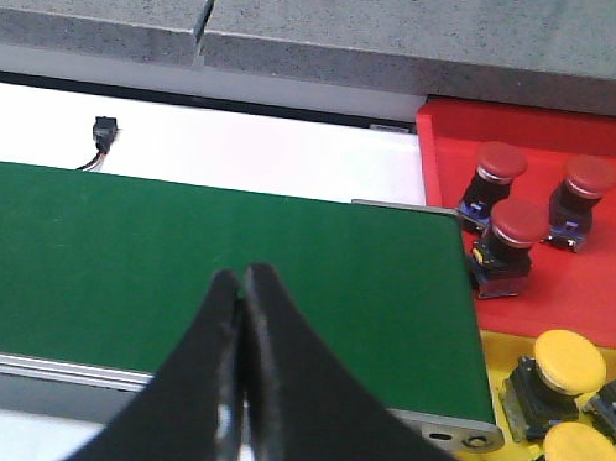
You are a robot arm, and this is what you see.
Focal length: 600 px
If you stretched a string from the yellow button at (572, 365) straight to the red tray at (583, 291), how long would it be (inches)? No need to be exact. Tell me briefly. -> 6 inches or so.
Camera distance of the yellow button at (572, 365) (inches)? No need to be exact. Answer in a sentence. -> Its depth is about 13 inches.
